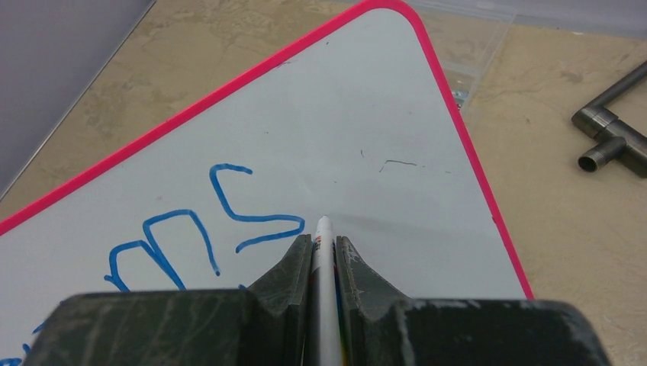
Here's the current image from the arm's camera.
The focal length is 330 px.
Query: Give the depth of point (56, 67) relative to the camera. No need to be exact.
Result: 570 mm
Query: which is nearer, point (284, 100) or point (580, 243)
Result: point (284, 100)
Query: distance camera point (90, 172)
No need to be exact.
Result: 165 mm
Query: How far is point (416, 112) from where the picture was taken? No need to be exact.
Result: 187 mm
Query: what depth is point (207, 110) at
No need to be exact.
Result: 167 mm
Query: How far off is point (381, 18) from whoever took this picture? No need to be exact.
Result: 169 mm
